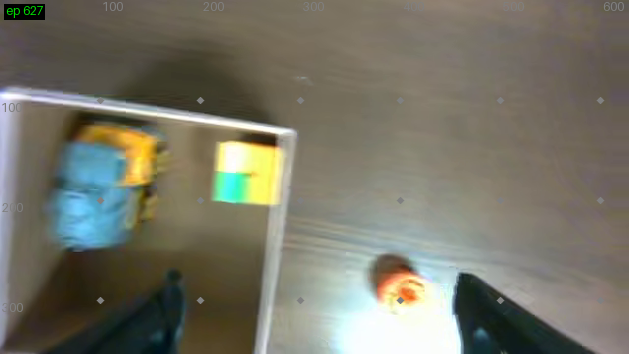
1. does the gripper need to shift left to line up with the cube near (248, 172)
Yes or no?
Yes.
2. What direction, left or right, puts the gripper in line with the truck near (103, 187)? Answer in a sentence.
To center on the truck near (103, 187), the arm must translate left.
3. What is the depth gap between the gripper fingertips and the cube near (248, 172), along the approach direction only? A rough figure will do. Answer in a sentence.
Measured along the approach axis, the fingertips are short of the cube near (248, 172) by 18 centimetres.
